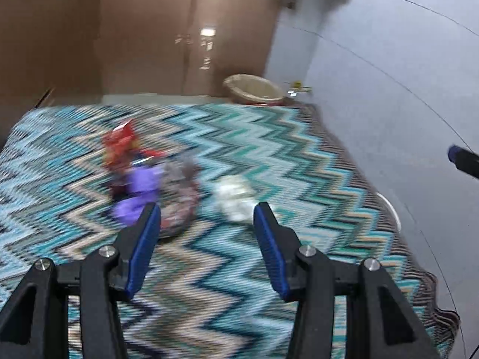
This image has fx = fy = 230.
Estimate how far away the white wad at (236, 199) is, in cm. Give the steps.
Physical span ≈ 4.2 cm
Opposite edges: (220, 212), (252, 188)
Span in pixels = √((252 - 220)² + (212 - 188)²) = 40 px
Distance from the camera = focal length × physical span / span in pixels = 230 × 4.2 / 40 = 24.1 cm
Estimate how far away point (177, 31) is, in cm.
102.5
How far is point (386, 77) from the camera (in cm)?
60.0
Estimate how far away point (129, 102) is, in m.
1.213
